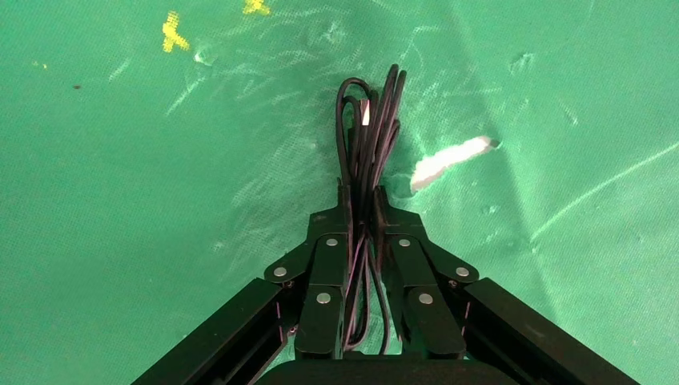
What's the camera depth reading for the white scuff at (447,160)? No need to be exact.
17 centimeters
Find the depth of point (22,178). No need to be exact.
15 centimeters
Estimate how far from the lens point (222,127) is. No need to be exact.
16 centimeters
Camera-wise, point (555,278) or point (559,348), which is closer?
Point (559,348)
Find the distance between point (247,323) and the white scuff at (447,160). No need to be exact.
13 centimeters
Need to know the nearer one: point (189,106) or point (506,349).
Point (506,349)
Now find how far point (559,348) is from point (22,178). No need to be exact.
21 centimeters
